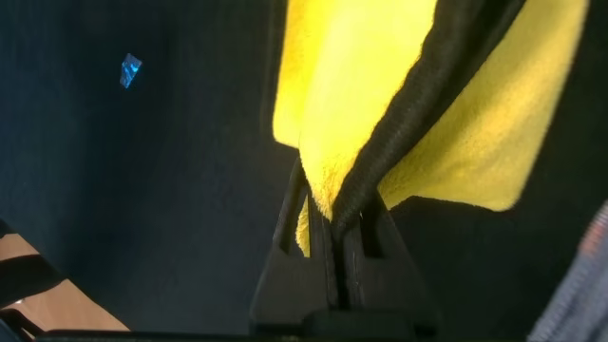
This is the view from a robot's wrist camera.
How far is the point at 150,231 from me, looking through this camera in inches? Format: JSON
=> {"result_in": 10.1}
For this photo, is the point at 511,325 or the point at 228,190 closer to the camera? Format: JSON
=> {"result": "point at 511,325"}
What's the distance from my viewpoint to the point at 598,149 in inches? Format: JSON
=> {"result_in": 5.8}
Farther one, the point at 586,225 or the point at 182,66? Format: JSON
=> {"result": "point at 182,66"}
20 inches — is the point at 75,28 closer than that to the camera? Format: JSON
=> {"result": true}
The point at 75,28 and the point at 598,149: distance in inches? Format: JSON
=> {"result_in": 14.4}
